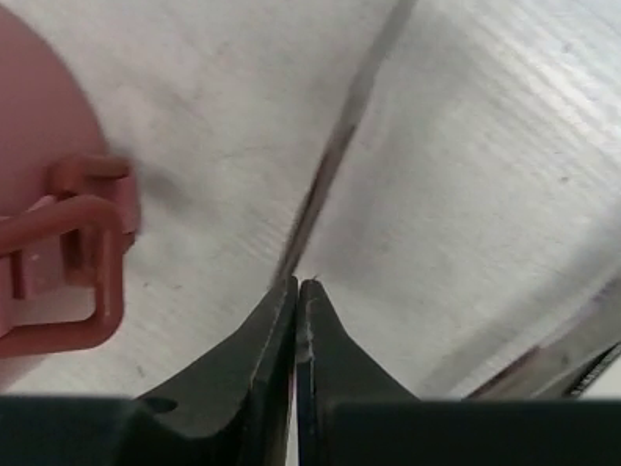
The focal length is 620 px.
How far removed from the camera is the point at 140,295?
21.6 centimetres

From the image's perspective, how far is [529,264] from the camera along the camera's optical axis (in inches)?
7.51

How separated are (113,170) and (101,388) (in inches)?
3.59

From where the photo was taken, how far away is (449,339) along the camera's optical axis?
7.95 inches

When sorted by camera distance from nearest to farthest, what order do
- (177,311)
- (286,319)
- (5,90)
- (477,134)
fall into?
(286,319) < (5,90) < (477,134) < (177,311)

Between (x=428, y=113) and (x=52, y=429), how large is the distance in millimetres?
164

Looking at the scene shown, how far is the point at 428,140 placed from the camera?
0.185 m

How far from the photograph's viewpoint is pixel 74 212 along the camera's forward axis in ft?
0.473

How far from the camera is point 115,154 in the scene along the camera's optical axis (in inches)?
8.00

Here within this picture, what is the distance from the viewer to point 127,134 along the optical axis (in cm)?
20.1

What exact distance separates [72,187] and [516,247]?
0.430ft

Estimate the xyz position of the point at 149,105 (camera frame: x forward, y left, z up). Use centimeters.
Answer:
(19.7, 5.1, 4.1)

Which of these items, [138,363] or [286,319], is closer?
[286,319]

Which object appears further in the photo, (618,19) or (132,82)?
(132,82)

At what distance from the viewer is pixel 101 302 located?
152 mm

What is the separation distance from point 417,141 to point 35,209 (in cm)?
10.8

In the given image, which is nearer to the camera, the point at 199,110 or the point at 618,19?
the point at 618,19

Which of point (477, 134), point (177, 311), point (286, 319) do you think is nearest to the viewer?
point (286, 319)

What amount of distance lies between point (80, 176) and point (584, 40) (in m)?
0.145

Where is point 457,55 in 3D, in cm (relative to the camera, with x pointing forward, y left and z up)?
(17.7, -4.3, 5.2)

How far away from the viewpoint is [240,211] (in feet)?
0.661

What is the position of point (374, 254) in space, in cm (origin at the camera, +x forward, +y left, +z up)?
(19.8, -2.0, -0.7)

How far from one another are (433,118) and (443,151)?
0.010m
